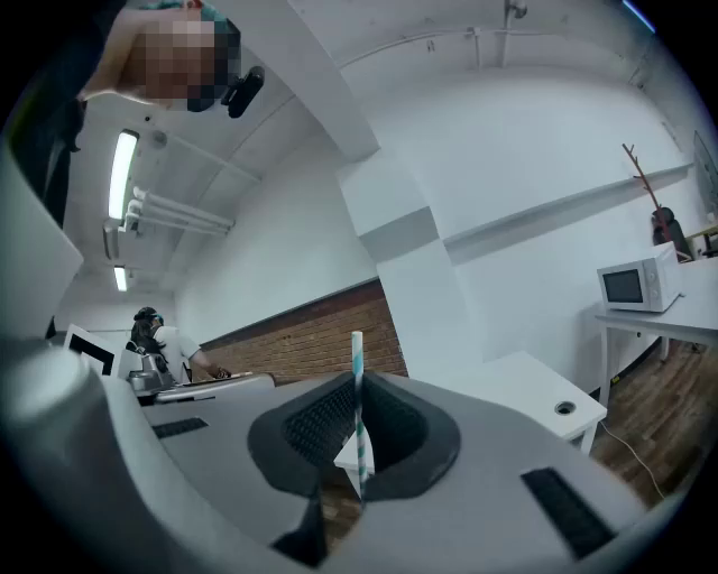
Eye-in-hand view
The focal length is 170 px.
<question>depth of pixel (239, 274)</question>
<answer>The camera is 169.8 cm from pixel (239, 274).</answer>
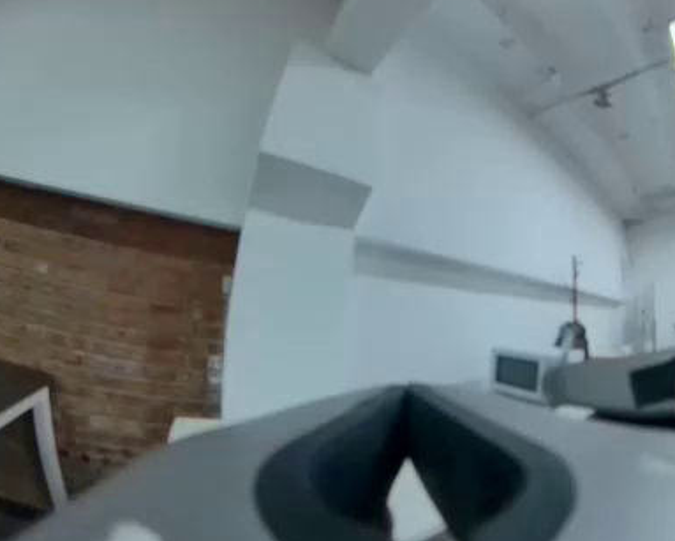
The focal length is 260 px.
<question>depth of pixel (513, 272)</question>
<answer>The camera is 151.8 cm from pixel (513, 272).</answer>
